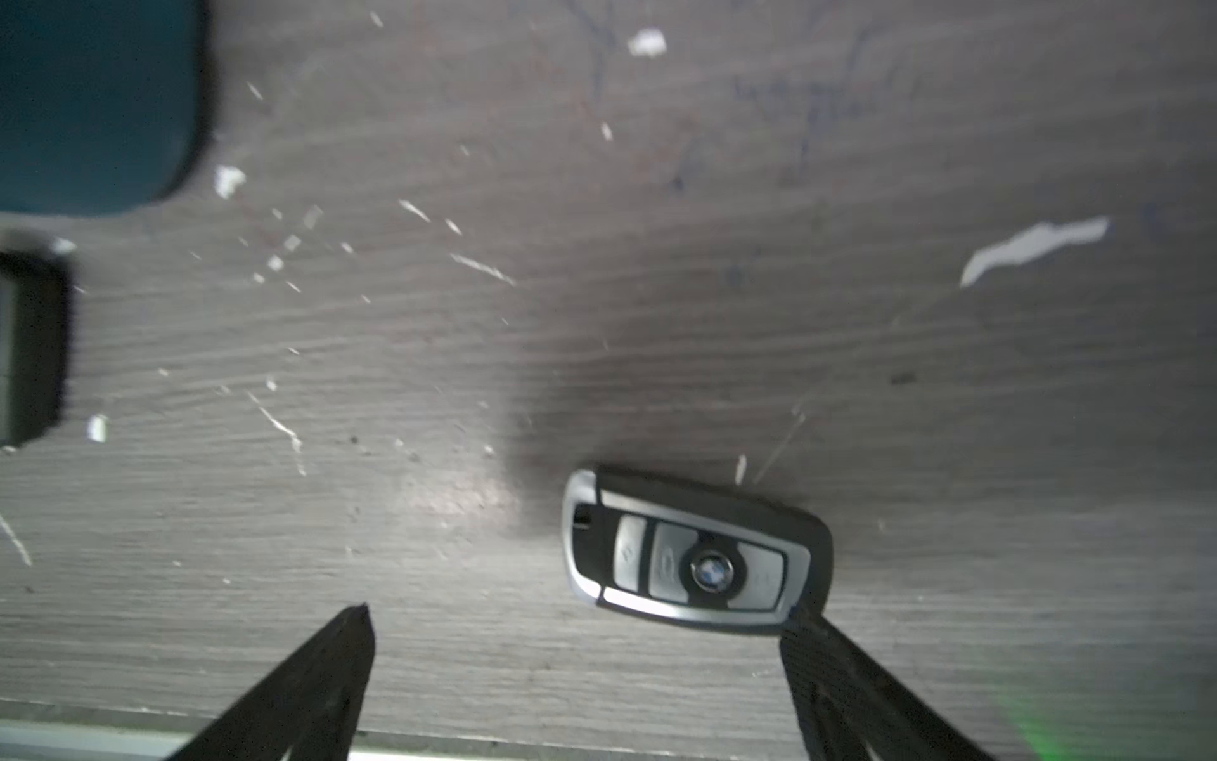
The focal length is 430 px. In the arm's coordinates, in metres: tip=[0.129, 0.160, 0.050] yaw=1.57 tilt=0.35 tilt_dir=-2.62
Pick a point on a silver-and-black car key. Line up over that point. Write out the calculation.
Silver-and-black car key: at (698, 566)
Going straight down, the gripper lands at: (612, 552)
Offset right in the picture ≈ 0.024 m
Offset up in the picture ≈ -0.002 m
Picture right, in the arm's axes = (cos(yaw), sin(yaw)) = (cos(1.57), sin(1.57)) = (0.001, 1.000)
Picture up, in the arm's axes = (-sin(yaw), cos(yaw)) = (-1.000, 0.001)
Move = offset right × picture right + offset up × picture up = 0.024 × (0.001, 1.000) + (-0.002) × (-1.000, 0.001) = (0.002, 0.024) m
Goal = tip + move = (0.129, 0.160) + (0.002, 0.024) = (0.131, 0.184) m
Length of the move = √(0.002² + 0.024²) = 0.024 m
Already lined up (within 0.02 m)? 0.024 ≥ 0.02, so no
